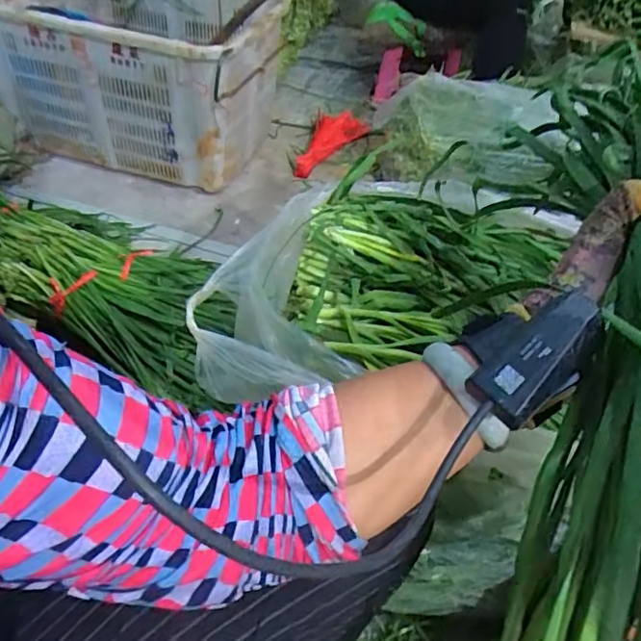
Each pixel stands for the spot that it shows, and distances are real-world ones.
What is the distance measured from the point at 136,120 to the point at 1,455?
4.131 feet

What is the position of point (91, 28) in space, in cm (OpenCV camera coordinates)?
(-48.5, -62.0, 115.8)

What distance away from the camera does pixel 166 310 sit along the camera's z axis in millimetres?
838

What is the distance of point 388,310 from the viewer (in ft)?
1.578

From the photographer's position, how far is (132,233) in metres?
1.209

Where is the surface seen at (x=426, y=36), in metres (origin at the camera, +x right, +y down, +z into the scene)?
(0.275, -0.737, 1.414)

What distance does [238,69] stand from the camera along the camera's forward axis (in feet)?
3.547

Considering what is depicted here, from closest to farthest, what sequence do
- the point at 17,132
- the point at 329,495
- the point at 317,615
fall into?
the point at 329,495 < the point at 317,615 < the point at 17,132

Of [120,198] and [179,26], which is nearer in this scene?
[120,198]

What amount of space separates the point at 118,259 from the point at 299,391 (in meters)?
0.701

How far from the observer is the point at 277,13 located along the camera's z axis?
3.903ft

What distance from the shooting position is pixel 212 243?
46.31 inches

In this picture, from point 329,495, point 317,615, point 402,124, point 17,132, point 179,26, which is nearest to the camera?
point 329,495

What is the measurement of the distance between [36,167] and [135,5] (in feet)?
1.702

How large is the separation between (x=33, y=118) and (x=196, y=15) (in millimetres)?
617

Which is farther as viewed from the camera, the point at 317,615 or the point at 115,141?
the point at 115,141

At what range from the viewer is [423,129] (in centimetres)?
121.1

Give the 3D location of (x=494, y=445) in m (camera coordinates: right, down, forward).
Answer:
(0.093, 0.067, 0.293)

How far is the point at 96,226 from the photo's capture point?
1170 mm

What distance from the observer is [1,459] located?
18.8 cm

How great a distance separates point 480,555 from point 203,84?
1.025 metres

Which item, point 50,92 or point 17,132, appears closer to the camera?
point 50,92

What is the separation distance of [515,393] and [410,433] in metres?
0.058
